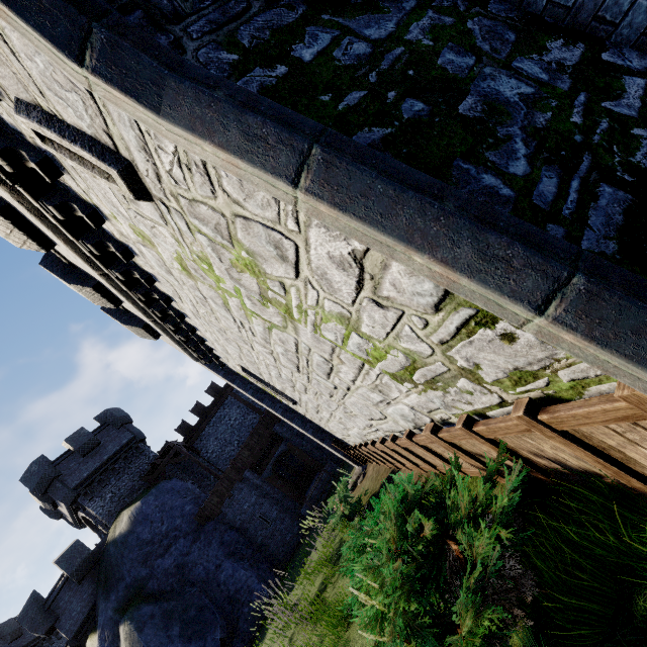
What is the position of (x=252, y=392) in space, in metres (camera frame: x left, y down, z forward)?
(3.01, 2.92, 13.66)

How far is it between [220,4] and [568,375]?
3526mm

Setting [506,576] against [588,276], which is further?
[506,576]

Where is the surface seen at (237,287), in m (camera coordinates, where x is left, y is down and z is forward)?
(1.19, -0.50, 4.47)

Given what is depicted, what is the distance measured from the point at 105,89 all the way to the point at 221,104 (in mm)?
818

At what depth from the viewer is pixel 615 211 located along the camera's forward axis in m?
1.88

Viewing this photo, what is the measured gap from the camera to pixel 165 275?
6.27m

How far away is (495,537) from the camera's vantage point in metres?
2.69

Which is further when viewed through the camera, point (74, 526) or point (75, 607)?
point (74, 526)

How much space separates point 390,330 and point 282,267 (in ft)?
3.87

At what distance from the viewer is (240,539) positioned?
59.2ft

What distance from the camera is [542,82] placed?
7.59 ft

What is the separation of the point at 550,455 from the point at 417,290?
2.07 m

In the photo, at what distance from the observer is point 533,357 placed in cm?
215

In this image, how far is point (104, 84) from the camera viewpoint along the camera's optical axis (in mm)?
1868

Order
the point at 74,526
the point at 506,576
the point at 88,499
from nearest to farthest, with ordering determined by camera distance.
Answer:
the point at 506,576
the point at 88,499
the point at 74,526

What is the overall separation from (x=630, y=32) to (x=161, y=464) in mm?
27329

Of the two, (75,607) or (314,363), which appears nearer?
(314,363)

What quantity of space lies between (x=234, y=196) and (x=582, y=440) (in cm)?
320

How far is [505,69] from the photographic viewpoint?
2.35 m

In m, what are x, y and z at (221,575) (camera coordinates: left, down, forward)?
(5.18, 12.86, 16.50)

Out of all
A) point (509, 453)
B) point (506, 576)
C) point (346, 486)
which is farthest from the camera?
point (346, 486)

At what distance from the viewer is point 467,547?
2805 mm
